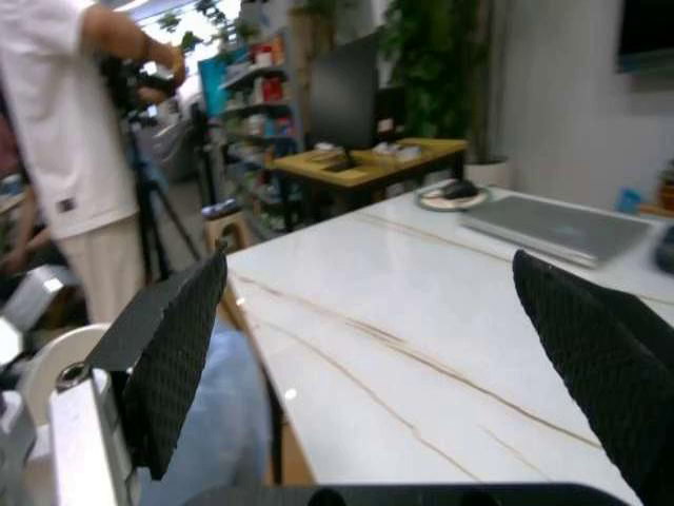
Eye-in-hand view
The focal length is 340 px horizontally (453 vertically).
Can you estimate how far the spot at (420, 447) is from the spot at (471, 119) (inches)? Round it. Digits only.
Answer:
108
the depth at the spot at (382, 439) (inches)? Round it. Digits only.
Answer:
14
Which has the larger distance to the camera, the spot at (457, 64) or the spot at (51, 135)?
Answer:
spot at (457, 64)
